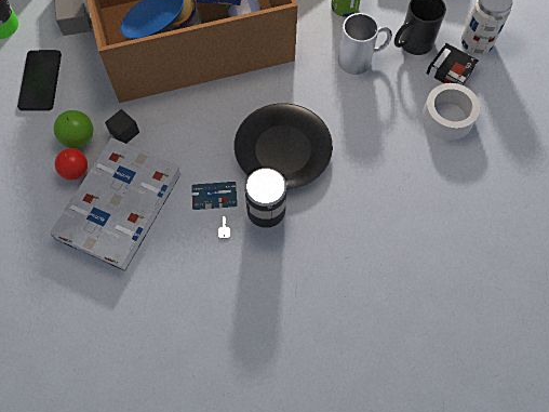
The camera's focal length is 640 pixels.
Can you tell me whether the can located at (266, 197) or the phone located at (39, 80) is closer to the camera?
the can
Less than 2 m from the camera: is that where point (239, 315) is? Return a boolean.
true
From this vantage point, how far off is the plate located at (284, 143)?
1.27 m
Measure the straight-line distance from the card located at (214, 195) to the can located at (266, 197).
0.16 m
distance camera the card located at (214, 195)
1.23 m
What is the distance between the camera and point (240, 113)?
1.31 m
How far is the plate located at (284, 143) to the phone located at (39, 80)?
0.53 m
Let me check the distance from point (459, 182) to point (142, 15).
0.73 m
